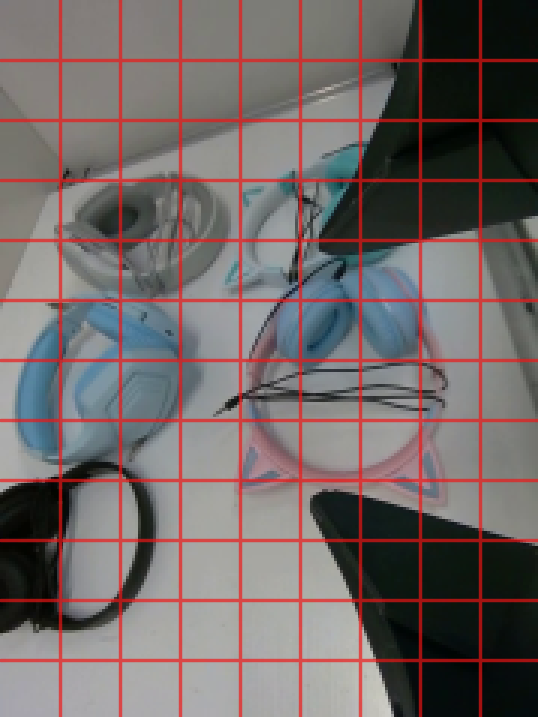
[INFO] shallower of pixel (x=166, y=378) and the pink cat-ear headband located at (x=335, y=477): The pink cat-ear headband located at (x=335, y=477)
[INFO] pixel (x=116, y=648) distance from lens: 37.3 cm
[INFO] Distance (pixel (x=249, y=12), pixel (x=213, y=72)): 10.7 cm
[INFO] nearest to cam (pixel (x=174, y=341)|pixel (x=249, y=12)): Pixel (x=174, y=341)
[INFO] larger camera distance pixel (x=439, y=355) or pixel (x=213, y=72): Pixel (x=213, y=72)
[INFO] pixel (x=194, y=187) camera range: 61.8 cm
